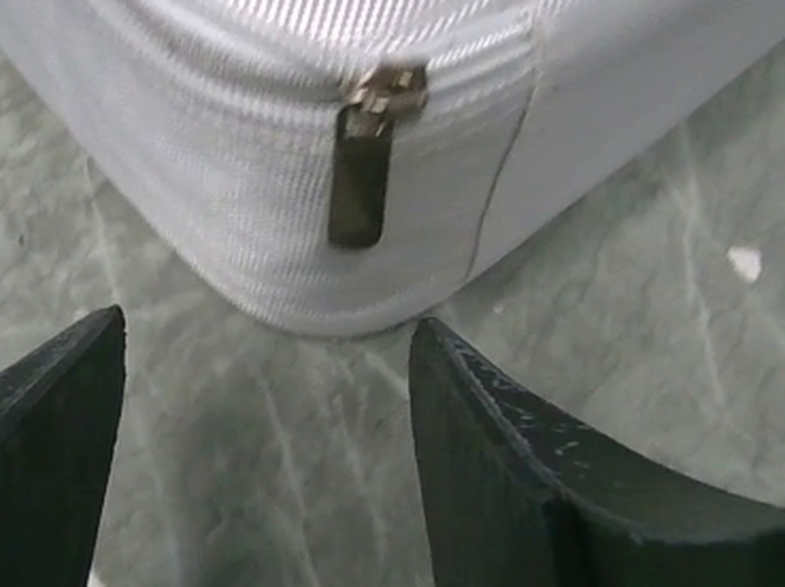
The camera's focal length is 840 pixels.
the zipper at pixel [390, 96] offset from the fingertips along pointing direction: 1.5 cm
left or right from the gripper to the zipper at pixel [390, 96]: right
